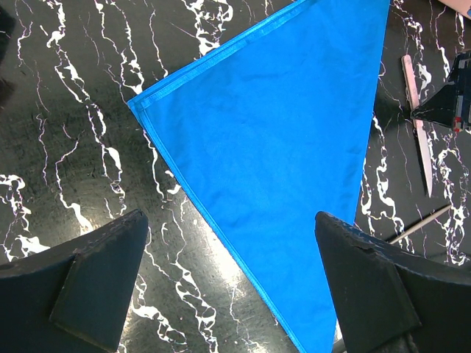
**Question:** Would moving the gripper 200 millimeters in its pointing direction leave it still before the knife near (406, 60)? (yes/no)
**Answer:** Yes.

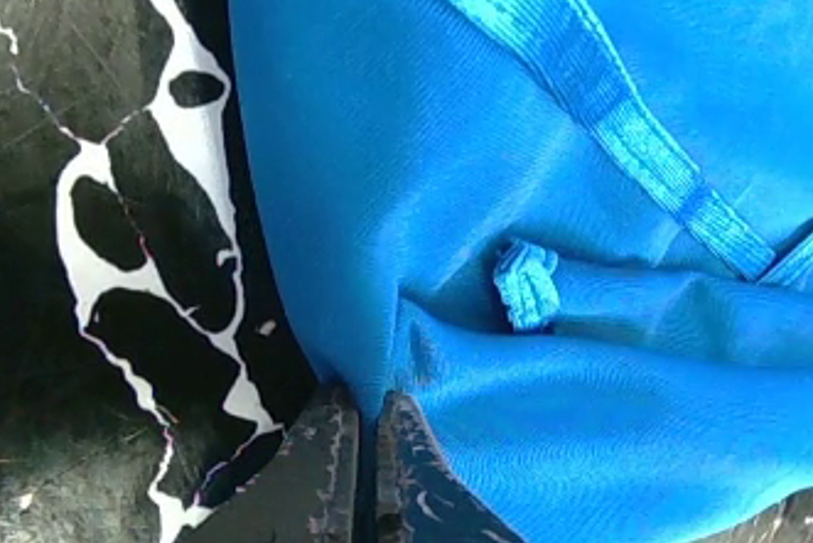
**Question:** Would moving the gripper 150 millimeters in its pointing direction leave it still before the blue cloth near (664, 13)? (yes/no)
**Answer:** No.

